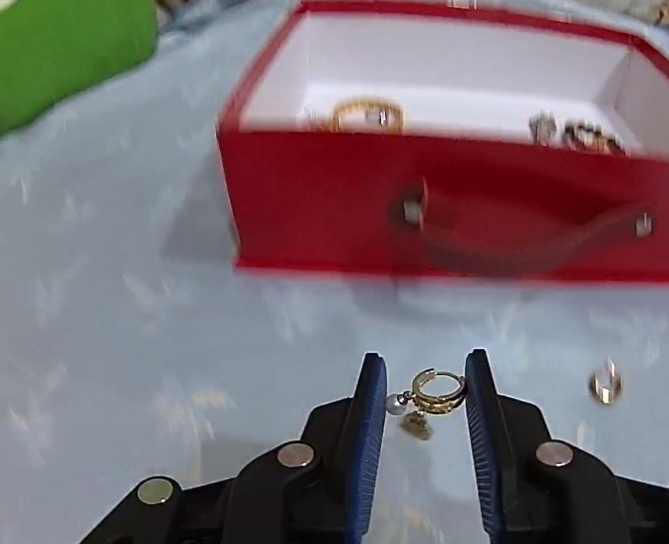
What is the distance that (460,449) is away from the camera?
19.0 cm

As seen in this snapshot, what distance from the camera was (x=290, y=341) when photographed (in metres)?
0.234

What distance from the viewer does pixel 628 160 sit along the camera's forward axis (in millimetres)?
189

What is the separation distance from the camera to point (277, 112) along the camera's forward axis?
0.327 metres

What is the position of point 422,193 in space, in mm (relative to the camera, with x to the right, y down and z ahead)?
(41, -37, 216)

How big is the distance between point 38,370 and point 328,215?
0.612 feet

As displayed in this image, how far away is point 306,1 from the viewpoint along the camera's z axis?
37.1 centimetres

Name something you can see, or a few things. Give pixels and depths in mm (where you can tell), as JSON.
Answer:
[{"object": "green round cushion", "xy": [19, 30]}, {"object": "pale blue sheet", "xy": [42, 328], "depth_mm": 242}]

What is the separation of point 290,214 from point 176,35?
0.476 metres

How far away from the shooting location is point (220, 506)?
0.078 metres

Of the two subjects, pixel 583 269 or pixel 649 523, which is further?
pixel 583 269

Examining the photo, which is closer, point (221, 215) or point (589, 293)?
point (589, 293)

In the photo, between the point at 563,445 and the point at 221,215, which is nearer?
the point at 563,445

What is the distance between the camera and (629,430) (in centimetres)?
18.5

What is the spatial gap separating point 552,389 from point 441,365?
5.6 centimetres

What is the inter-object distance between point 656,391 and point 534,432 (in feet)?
0.560

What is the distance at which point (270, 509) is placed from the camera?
0.227ft

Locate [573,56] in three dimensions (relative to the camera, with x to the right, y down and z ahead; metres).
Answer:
(0.222, -0.207, 0.373)
